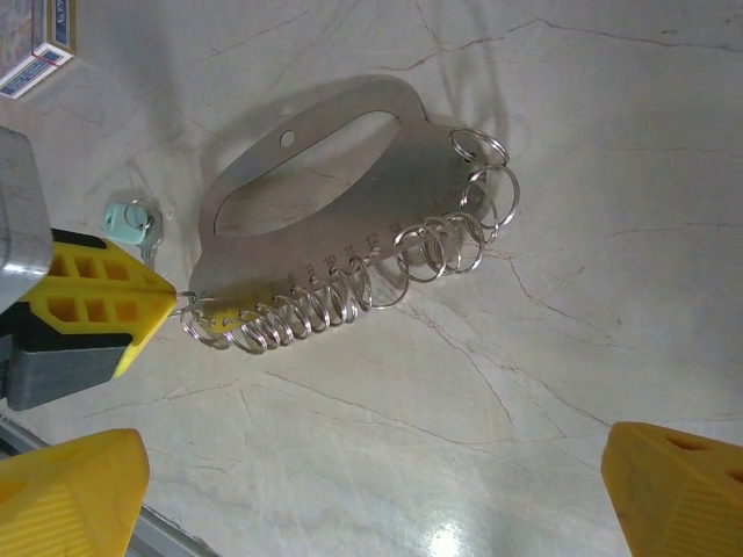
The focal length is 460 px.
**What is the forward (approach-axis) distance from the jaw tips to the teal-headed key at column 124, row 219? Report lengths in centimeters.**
Approx. 19.1 centimetres

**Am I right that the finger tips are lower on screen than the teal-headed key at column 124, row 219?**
Yes

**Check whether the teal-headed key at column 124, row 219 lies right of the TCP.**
No

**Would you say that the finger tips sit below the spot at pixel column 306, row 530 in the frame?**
No

